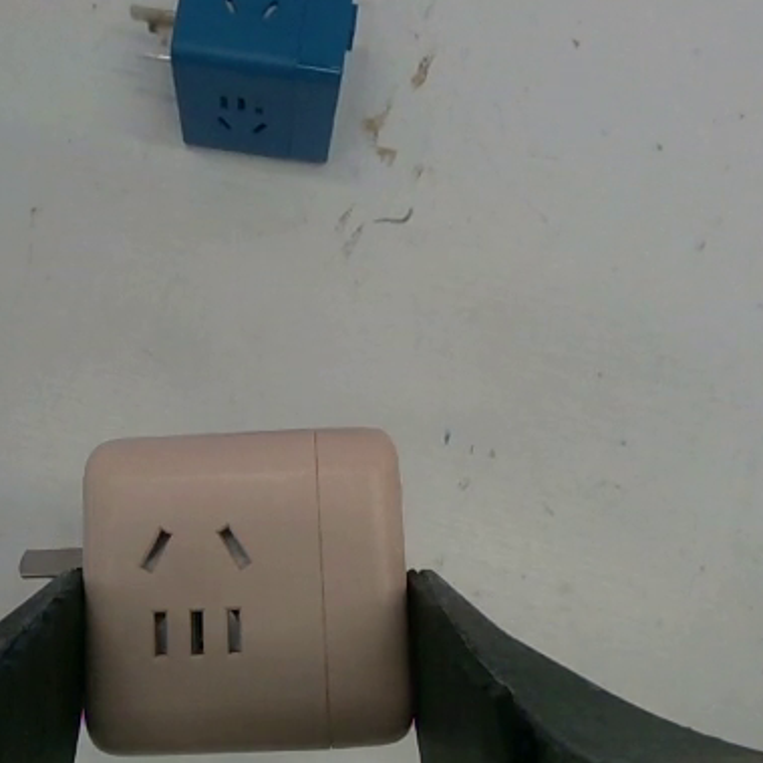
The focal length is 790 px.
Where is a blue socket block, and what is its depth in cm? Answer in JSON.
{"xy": [266, 31], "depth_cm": 26.0}
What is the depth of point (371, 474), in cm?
13.0
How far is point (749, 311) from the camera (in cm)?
31.7
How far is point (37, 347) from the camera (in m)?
0.299
